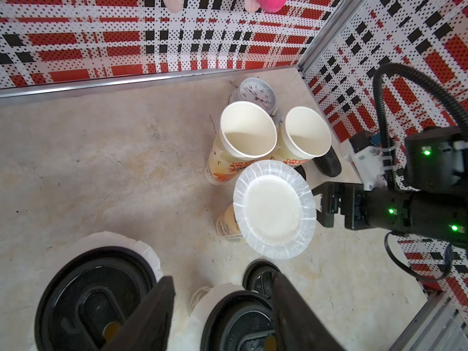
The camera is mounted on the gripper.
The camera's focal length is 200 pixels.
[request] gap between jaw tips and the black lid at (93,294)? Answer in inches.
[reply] 5.0
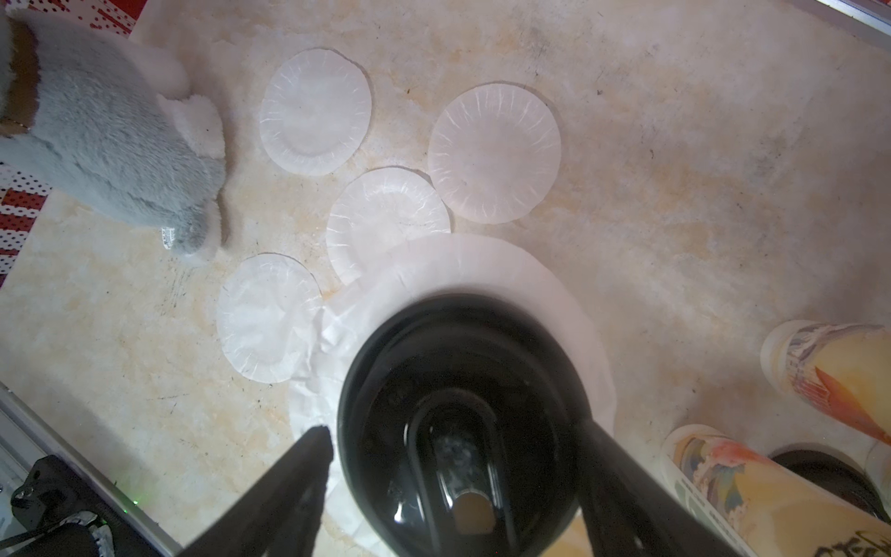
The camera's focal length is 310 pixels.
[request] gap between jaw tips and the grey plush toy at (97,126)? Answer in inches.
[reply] 12.9
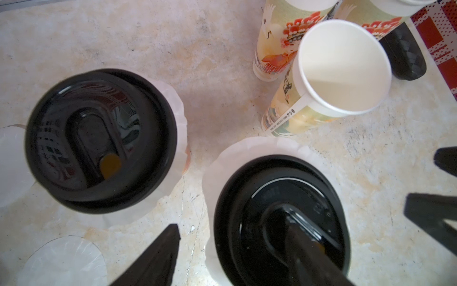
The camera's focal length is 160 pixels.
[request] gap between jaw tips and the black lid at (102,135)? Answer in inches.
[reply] 3.7
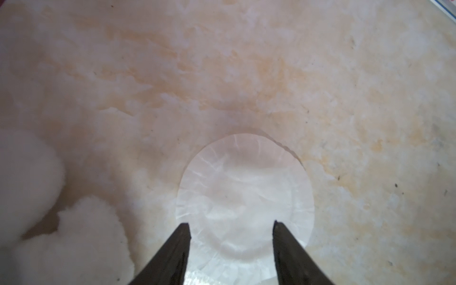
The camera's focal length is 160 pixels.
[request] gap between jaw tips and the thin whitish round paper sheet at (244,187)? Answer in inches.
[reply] 2.0
